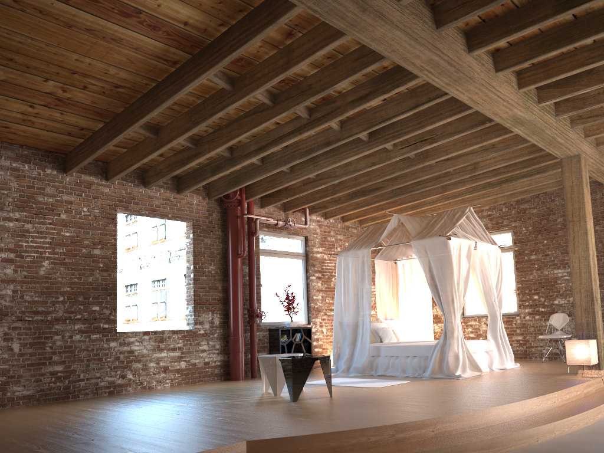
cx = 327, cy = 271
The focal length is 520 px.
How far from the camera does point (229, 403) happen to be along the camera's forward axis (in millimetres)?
5951

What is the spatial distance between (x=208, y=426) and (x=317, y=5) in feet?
11.5

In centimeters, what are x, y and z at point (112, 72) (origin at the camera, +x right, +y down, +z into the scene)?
(-221, -203, 531)

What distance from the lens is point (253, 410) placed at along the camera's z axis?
210 inches

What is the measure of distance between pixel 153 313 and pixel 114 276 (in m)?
23.8

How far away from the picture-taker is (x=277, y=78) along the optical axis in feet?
17.0

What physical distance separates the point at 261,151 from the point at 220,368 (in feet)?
12.4

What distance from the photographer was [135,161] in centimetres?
708

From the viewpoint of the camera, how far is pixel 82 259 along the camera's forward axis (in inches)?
286

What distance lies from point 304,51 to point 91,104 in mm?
2664

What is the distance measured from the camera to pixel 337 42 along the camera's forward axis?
466 centimetres

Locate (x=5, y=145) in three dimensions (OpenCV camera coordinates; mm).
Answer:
(-4168, -1628, 6716)

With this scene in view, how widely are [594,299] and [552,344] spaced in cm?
315

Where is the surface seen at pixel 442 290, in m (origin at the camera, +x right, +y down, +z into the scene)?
(1.73, 0.29, 7.81)

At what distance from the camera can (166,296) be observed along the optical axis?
29.4m

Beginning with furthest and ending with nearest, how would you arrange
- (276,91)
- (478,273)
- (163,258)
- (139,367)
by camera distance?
(163,258) → (478,273) → (139,367) → (276,91)

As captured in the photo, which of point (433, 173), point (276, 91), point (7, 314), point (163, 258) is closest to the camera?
point (276, 91)

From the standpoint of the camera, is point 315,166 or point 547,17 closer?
point 547,17

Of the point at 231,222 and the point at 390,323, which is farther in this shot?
the point at 390,323

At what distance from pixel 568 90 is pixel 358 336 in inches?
190

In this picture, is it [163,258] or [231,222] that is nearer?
[231,222]

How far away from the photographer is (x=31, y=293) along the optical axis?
6760 mm

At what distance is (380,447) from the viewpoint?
4179 mm
